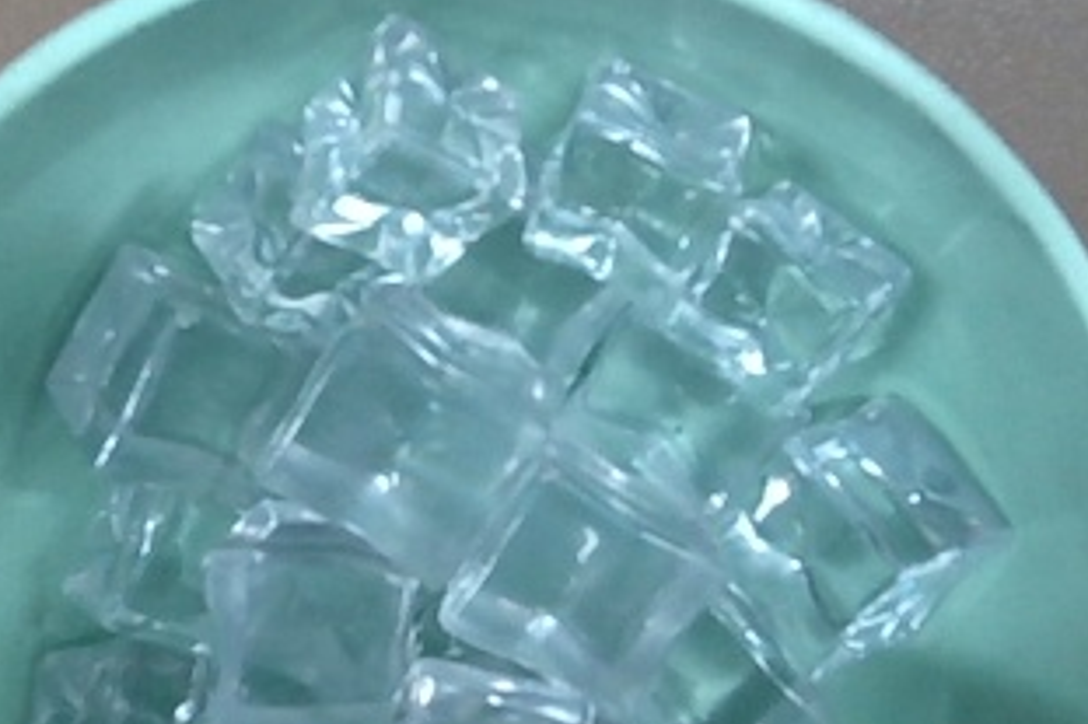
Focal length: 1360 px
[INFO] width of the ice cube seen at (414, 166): 2.2 centimetres.
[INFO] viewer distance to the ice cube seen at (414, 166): 13.9 centimetres.
